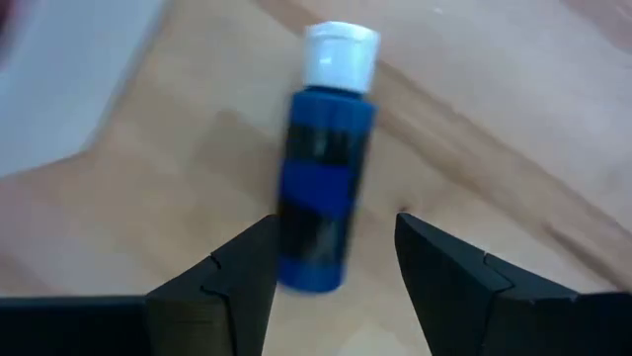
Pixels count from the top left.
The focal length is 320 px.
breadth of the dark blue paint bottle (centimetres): 2.9
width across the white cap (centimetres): 2.6
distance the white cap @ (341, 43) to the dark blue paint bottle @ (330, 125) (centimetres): 2.8
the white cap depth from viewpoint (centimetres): 11.0
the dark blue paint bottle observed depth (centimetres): 11.2
